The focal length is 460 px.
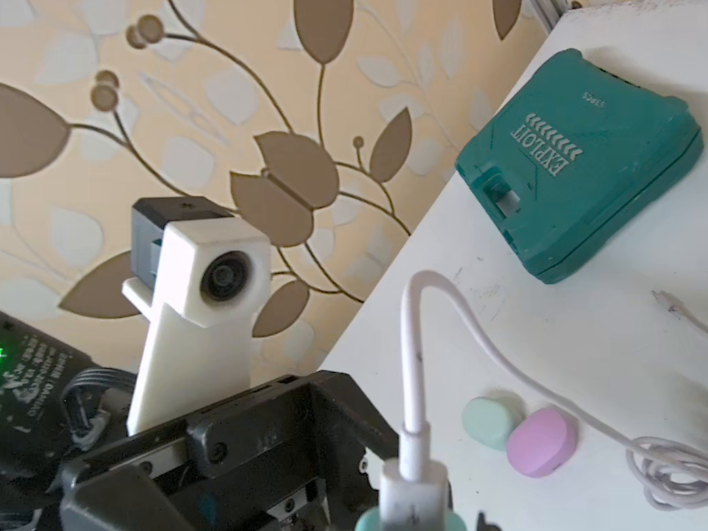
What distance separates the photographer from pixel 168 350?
0.189 meters

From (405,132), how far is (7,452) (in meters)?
0.610

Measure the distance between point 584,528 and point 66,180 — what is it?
0.646 metres

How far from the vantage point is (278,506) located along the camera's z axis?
0.695 ft

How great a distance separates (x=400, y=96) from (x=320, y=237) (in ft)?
0.752

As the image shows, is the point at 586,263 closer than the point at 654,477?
No

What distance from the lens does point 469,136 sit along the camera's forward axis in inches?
29.30

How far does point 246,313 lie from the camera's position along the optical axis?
18.9 centimetres

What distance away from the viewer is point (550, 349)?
1.353 feet

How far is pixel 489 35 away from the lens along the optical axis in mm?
709

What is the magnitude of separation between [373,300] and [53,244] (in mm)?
411

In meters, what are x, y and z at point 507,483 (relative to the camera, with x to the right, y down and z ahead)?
(0.138, 0.180, 0.381)

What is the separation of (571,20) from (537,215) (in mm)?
373

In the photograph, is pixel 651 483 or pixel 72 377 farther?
pixel 651 483

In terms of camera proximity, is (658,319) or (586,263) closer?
(658,319)

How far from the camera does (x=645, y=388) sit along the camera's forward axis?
1.081 feet

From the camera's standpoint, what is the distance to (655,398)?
321 mm

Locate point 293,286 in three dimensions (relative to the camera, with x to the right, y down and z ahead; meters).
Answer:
(-0.088, 0.032, 0.722)

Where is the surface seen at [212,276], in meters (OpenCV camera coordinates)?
(-0.052, 0.004, 0.179)

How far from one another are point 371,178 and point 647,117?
0.396 m

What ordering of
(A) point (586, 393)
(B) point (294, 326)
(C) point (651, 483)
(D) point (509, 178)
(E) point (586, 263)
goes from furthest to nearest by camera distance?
(B) point (294, 326)
(D) point (509, 178)
(E) point (586, 263)
(A) point (586, 393)
(C) point (651, 483)

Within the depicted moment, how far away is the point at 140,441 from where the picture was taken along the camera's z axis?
18.6 centimetres

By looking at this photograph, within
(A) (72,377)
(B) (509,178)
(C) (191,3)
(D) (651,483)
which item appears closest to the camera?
(A) (72,377)
